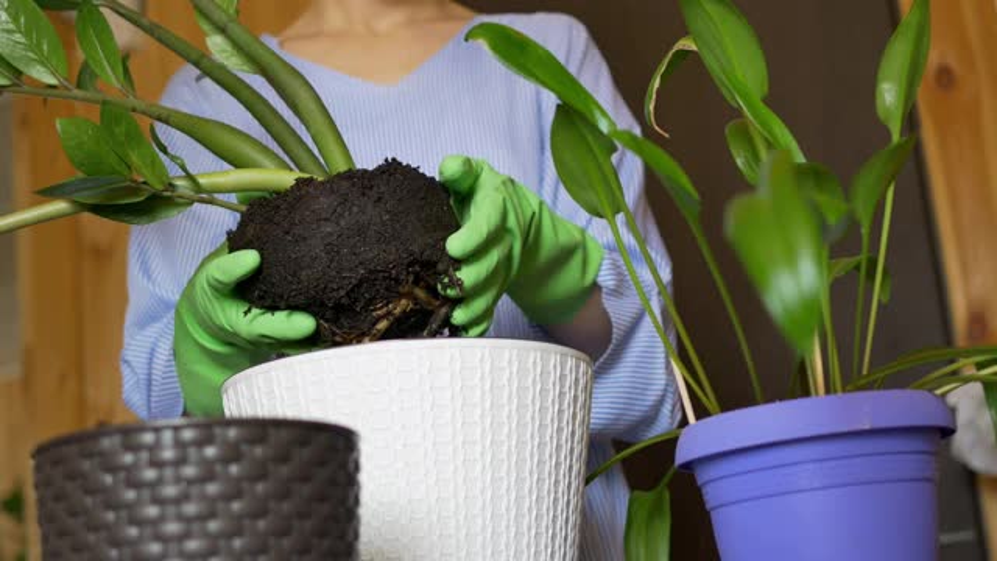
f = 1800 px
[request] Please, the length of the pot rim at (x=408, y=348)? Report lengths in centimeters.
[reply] 24.7 centimeters
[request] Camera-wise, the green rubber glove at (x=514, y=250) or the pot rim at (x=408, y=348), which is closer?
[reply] the pot rim
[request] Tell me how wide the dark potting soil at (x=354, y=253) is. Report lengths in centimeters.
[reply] 17.6 centimeters
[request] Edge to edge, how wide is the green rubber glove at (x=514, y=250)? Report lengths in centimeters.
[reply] 12.1 centimeters
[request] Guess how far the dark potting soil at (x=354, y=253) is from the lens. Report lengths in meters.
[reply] 1.390 meters
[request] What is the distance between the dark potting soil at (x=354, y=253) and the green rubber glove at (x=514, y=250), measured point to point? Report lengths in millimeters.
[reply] 172 millimeters
